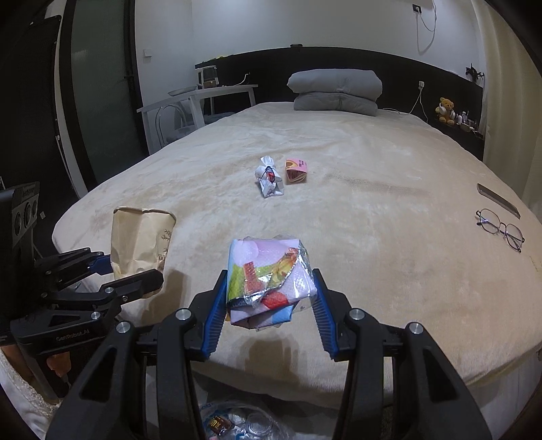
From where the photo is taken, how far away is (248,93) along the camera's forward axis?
1.74 meters

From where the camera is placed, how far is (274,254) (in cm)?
10.9

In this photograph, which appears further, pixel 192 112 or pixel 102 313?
pixel 192 112

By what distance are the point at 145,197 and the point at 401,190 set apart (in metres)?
0.50

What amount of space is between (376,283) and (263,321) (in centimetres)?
15.6

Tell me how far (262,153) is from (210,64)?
201.8 cm

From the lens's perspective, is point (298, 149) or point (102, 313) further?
point (298, 149)

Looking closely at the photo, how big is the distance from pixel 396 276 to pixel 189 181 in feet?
1.34

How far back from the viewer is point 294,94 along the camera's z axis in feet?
5.39

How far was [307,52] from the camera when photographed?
136.3cm

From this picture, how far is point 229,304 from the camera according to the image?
0.312ft

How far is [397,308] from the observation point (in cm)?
17.3

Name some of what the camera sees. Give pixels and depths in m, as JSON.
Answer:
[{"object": "small orange-and-pink carton", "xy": [296, 171], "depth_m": 0.372}, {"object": "scrunched white wrapper", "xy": [269, 178], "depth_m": 0.343}]

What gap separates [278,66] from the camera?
4.987 ft

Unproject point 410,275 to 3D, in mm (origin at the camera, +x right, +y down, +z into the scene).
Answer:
(162, 58, 193)

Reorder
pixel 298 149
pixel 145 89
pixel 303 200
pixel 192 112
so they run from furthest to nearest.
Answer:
pixel 145 89
pixel 192 112
pixel 298 149
pixel 303 200

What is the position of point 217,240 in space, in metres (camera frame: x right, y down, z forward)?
(-0.067, 0.020, 0.269)

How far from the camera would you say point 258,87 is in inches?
67.06
